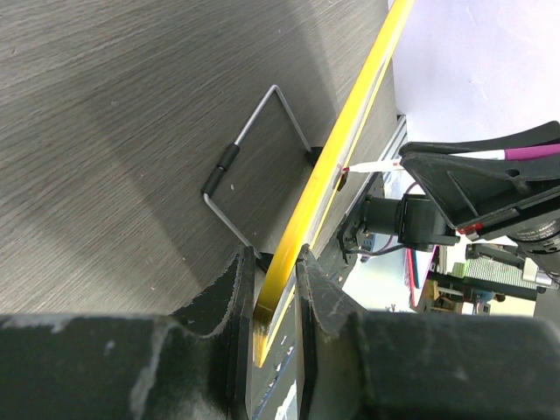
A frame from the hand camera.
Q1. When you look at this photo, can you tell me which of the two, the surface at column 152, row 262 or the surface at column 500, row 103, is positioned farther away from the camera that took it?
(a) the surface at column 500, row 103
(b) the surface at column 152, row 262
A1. a

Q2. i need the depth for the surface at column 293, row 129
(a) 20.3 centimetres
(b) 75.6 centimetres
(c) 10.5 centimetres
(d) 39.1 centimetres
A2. d

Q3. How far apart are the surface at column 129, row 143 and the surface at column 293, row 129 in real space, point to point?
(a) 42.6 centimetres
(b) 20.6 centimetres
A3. b

